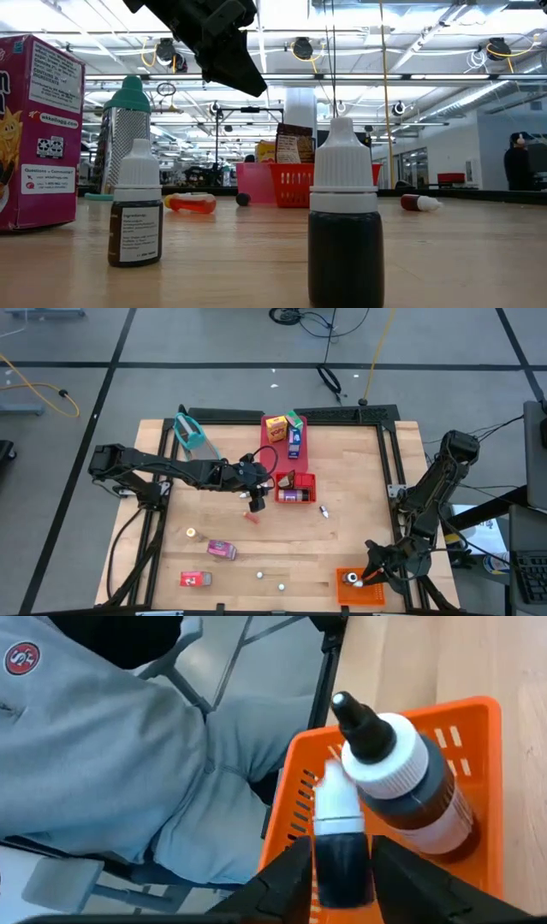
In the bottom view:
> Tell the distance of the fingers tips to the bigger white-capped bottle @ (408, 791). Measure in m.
The fingertips are 0.030 m from the bigger white-capped bottle @ (408, 791).
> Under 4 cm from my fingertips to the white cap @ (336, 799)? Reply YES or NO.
YES
